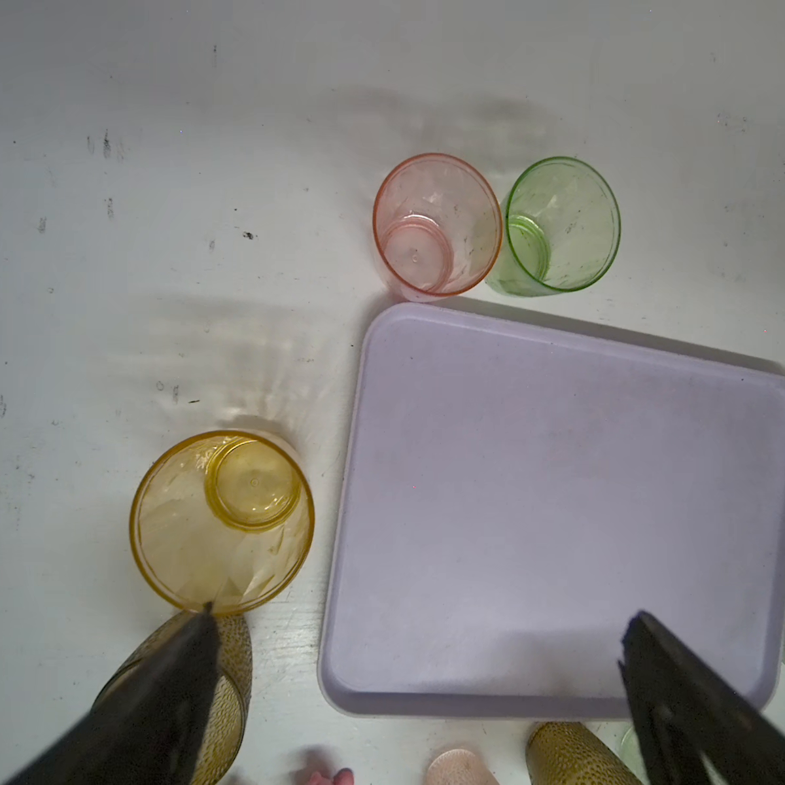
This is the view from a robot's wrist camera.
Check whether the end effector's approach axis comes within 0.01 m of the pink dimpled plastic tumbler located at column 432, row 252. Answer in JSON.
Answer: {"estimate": false}
